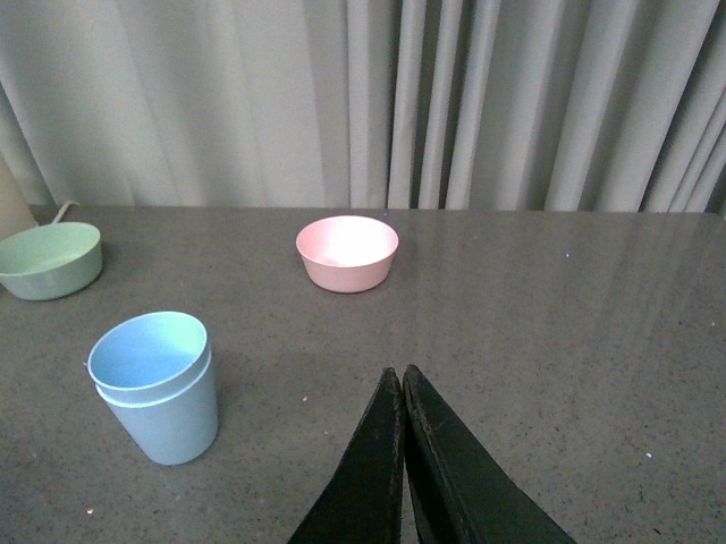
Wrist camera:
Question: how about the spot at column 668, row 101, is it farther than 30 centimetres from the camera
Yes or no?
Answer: yes

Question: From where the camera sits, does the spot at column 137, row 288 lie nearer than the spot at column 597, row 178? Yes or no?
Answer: yes

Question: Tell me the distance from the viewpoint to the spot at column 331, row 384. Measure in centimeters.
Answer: 40.7 centimetres

